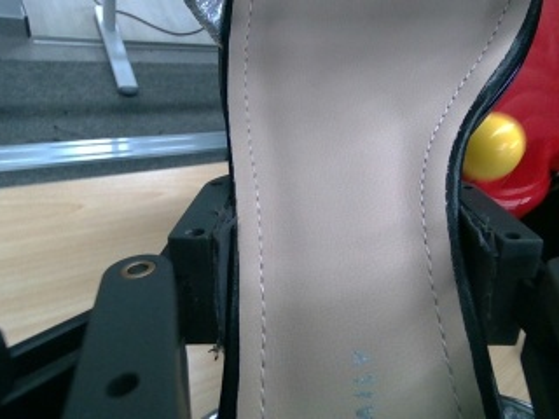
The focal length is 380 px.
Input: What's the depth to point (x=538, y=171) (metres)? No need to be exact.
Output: 0.23 m.
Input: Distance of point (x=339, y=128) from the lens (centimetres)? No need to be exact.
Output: 9 cm.
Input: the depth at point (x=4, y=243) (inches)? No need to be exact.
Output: 16 in.
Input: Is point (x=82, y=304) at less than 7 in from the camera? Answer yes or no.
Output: No.
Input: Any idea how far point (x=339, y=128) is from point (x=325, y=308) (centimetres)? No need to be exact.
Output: 4 cm.
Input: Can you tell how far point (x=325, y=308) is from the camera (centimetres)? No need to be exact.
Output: 8 cm.
